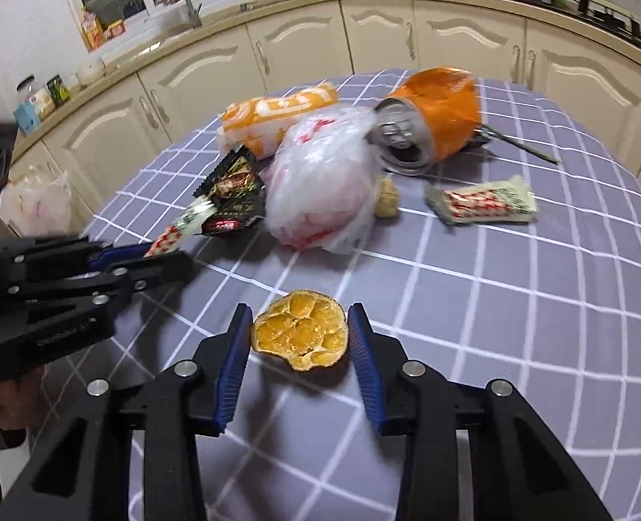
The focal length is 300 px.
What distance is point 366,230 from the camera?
177 mm

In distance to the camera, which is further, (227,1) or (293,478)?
(227,1)

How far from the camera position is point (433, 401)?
6.8 cm

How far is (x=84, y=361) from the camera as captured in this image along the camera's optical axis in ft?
0.497

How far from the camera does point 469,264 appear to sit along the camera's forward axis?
0.486 ft

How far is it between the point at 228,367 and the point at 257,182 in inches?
5.32

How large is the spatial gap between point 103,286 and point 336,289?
4.59 inches

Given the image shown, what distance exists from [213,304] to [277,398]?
6.9cm

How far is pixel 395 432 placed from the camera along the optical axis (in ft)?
0.230

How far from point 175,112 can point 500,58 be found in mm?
1097

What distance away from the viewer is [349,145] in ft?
0.472

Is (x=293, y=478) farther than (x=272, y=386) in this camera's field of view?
No

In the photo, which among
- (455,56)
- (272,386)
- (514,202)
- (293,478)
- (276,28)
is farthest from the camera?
(276,28)

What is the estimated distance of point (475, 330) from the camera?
127 millimetres

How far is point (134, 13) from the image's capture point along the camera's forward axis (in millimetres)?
947

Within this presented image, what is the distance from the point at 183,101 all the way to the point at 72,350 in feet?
3.599

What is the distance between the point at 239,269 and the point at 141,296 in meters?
0.076

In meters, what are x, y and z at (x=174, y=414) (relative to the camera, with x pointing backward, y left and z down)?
(-0.061, 0.035, 0.039)

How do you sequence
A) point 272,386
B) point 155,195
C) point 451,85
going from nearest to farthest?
point 272,386
point 451,85
point 155,195

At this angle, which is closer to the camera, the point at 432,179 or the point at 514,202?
the point at 514,202

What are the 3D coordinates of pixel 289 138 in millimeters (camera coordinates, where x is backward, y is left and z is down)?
(-194, 21, -84)

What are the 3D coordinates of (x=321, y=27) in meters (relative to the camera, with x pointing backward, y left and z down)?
(-0.974, -0.021, -0.956)

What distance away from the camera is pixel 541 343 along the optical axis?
0.113 metres
